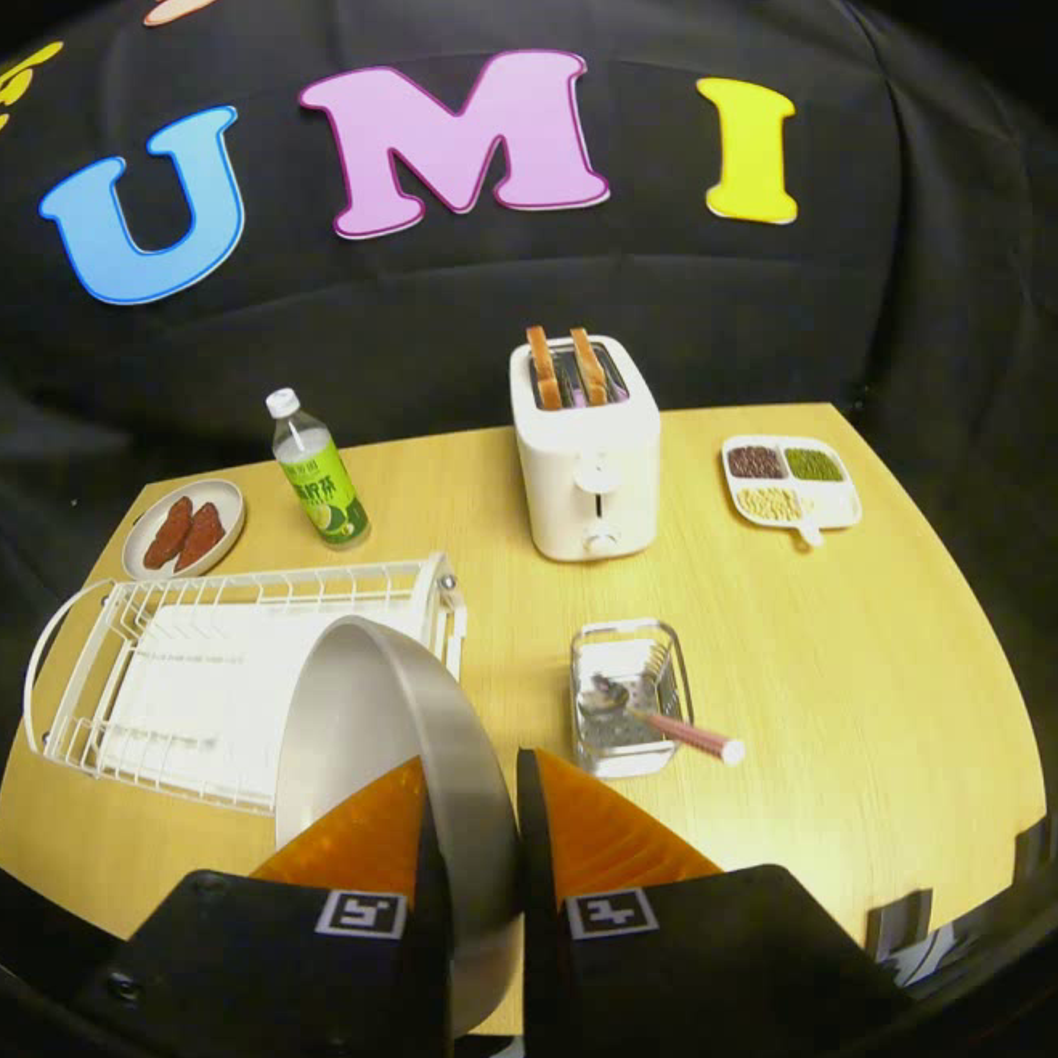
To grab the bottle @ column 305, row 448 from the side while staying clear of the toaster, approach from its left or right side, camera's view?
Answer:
left
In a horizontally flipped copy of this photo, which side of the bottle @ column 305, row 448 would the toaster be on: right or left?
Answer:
left
